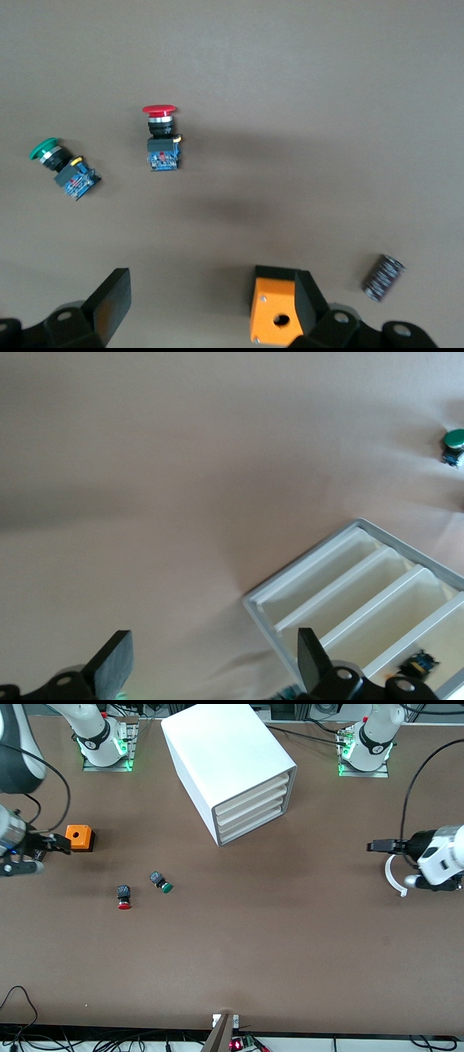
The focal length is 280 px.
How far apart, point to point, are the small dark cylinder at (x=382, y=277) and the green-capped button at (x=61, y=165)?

approx. 455 mm

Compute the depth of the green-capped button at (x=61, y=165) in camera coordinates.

approx. 349 mm

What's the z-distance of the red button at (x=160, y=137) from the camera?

approx. 342 mm

